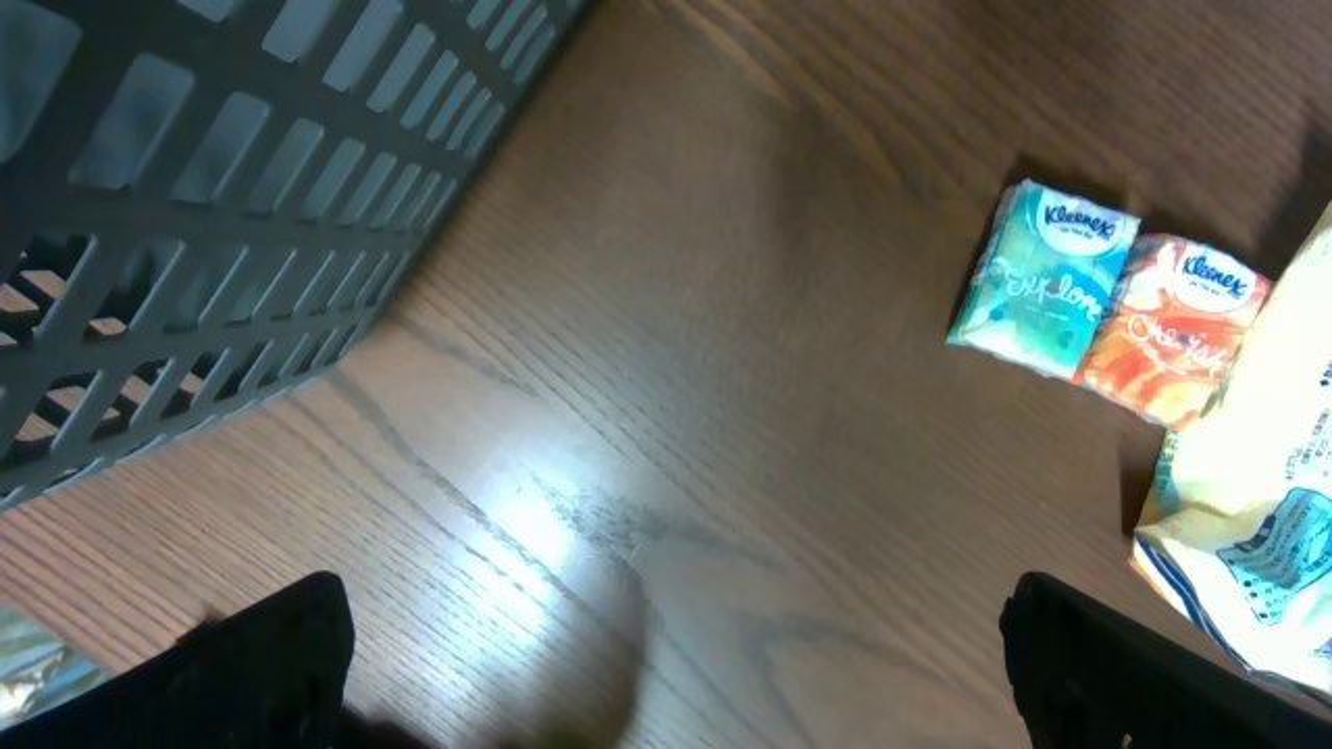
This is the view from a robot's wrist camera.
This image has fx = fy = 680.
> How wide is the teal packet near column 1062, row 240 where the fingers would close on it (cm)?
Looks like 5.4 cm.
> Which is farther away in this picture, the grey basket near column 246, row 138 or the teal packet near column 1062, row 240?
The teal packet, by depth.
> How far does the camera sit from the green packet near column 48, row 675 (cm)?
Estimated at 35.5 cm.
